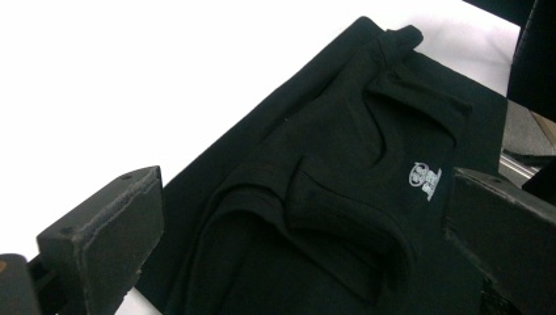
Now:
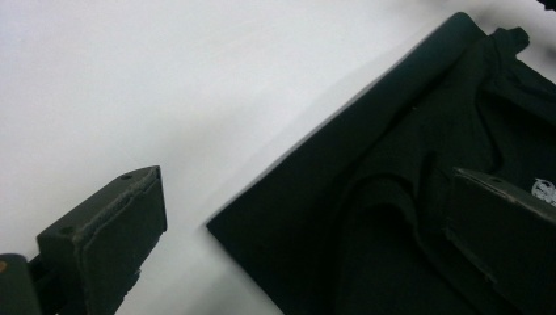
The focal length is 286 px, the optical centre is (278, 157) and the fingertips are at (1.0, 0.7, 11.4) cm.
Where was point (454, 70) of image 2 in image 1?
[337, 77]
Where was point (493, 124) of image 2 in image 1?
[381, 118]
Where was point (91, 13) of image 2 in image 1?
out of view
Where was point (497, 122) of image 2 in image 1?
[385, 116]
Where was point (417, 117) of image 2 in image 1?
[286, 127]
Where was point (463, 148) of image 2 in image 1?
[345, 146]
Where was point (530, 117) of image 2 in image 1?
[409, 109]
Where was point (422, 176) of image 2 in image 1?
[291, 179]
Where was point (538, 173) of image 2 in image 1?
[417, 158]
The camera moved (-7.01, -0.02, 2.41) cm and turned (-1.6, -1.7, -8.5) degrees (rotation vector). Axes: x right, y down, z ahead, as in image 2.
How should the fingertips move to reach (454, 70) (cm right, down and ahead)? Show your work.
Match in image 1: (337, 77)
Lens distortion: small
Corrected for the turn = (337, 77) rotated by (1.6, 1.7, 8.5) degrees = (358, 78)
Shift in x = 358 − 454 = -96 px
Pixels from centre = 358 − 278 = 80 px
Depth = (focal length × move right − pixels from centre × move ahead) ÷ shift = (286 × (-7.01) − 80 × 2.41) ÷ (-96) = (-2004.86 − 192.8) ÷ (-96) = -2197.66 ÷ (-96) = 22.9 cm
Right of the camera ≈ 14.3 cm
Down from the camera ≈ -7.1 cm
From the fingertips = (right, down, depth) − fingertips = (14.3, -7.1, 22.9) − (1.0, 0.7, 11.4) = (13.3, -7.8, 11.5) cm
Would the fingertips close on that exact spot? no
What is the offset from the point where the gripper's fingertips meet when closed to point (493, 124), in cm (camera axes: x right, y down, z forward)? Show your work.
Match in image 1: (381, 118)
Lens distortion: small
Corrected for the turn = (381, 118) rotated by (1.6, 1.7, 8.5) degrees = (396, 126)
Shift in x = 396 − 493 = -97 px
Pixels from centre = 396 − 278 = 118 px
Depth = (focal length × move right − pixels from centre × move ahead) ÷ shift = (286 × (-7.01) − 118 × 2.41) ÷ (-97) = (-2004.86 − 284.38) ÷ (-97) = -2289.24 ÷ (-97) = 23.6 cm
Right of the camera ≈ 18.1 cm
Down from the camera ≈ -2.8 cm
From the fingertips = (right, down, depth) − fingertips = (18.1, -2.8, 23.6) − (1.0, 0.7, 11.4) = (17.1, -3.5, 12.2) cm
Would the fingertips close on that exact spot? no
